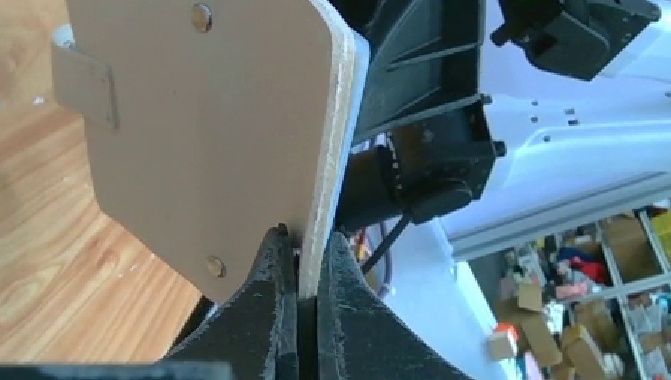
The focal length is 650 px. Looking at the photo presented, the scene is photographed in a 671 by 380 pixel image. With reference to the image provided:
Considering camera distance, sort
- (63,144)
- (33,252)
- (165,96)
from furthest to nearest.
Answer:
(63,144)
(33,252)
(165,96)

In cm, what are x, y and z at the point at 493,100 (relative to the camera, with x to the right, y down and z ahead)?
(12.3, -7.0, 50.7)

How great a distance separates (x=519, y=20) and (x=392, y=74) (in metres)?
0.16

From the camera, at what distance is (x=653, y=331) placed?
4635 mm

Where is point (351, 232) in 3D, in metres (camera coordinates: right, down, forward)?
(0.014, 0.036, 0.558)

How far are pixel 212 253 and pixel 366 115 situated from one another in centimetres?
8.7

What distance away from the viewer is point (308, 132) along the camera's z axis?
0.419ft

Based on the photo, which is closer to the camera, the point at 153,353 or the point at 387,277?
the point at 153,353

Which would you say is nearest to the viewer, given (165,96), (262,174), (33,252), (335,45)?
(335,45)

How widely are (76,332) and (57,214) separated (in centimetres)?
5.4

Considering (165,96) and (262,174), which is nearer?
(262,174)

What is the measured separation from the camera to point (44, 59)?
316 mm

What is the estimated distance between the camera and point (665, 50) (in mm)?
399

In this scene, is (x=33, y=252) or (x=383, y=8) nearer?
(x=383, y=8)

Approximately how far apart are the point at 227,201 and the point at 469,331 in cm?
73.1

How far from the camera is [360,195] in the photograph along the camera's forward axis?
522mm

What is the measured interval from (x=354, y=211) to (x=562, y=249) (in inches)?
210.60

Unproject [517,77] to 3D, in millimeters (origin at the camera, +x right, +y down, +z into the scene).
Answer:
(223, -139, 797)

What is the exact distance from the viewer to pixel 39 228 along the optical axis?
28.1 centimetres

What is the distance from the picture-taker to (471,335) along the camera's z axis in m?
0.84

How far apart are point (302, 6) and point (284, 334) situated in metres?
0.06

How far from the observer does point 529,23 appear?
35.9 centimetres

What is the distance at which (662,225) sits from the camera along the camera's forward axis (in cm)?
523.1
